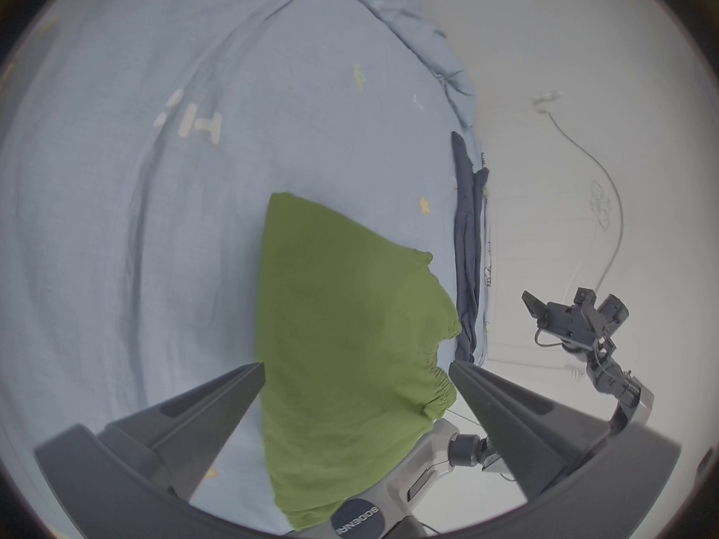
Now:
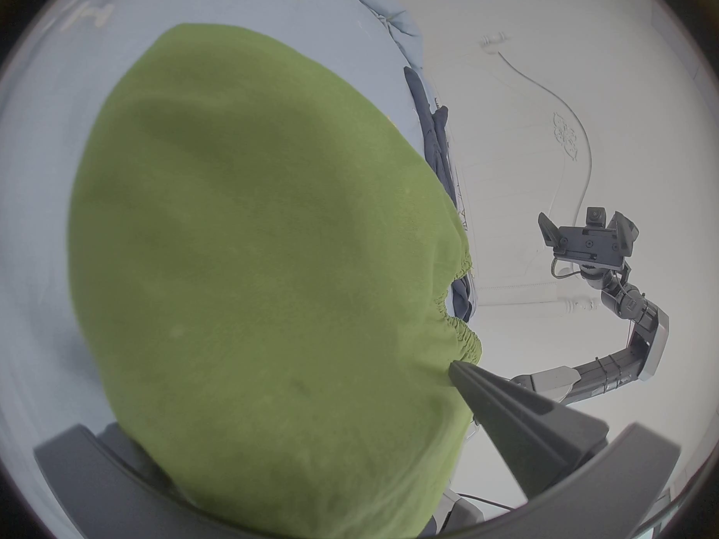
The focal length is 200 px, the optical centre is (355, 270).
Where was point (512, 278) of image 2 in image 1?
[525, 339]
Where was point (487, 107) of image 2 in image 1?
[529, 168]
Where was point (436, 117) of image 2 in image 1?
[477, 177]
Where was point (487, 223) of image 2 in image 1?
[510, 281]
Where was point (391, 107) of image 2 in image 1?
[428, 184]
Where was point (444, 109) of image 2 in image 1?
[485, 170]
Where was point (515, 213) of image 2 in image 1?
[539, 277]
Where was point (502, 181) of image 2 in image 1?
[532, 243]
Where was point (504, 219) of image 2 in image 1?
[527, 280]
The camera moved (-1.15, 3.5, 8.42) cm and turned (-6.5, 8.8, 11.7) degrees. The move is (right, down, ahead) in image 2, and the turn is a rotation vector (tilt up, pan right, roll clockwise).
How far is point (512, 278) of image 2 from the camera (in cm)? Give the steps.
Same point in image 1: (525, 339)
Lens distortion: too large to triangulate
Estimated depth ≈ 68.2 cm
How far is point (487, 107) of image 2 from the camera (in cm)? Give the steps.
Same point in image 1: (529, 168)
Lens distortion: too large to triangulate
Estimated depth ≈ 65.7 cm
